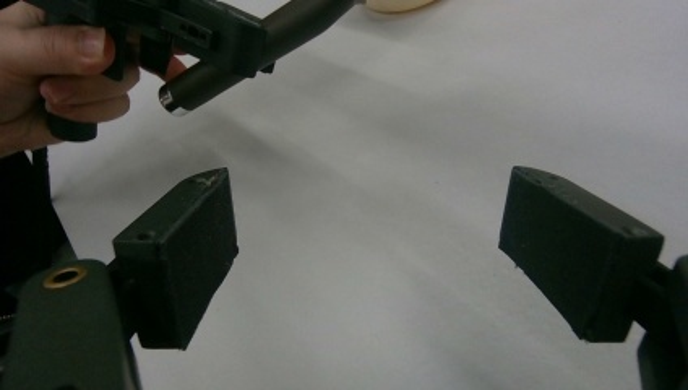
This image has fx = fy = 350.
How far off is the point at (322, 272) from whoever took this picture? 7.4 inches
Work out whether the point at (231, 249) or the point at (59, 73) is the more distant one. The point at (59, 73)
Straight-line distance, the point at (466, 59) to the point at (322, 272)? 6.7 inches
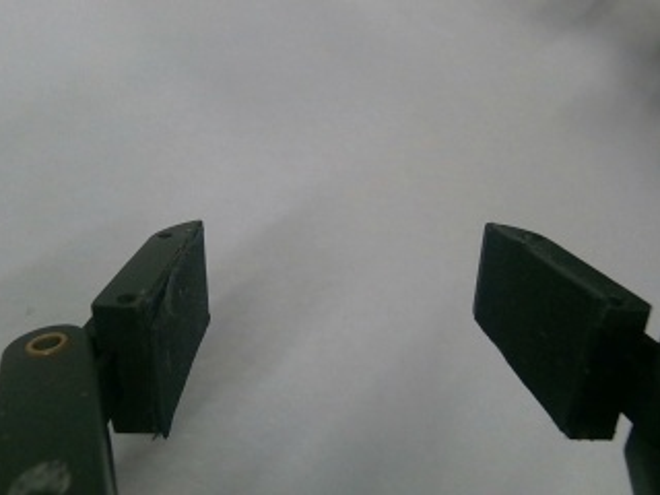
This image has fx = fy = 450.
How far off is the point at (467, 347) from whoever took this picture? 6.6 inches
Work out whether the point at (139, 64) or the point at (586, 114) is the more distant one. The point at (586, 114)
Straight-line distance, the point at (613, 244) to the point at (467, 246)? 3.5 inches
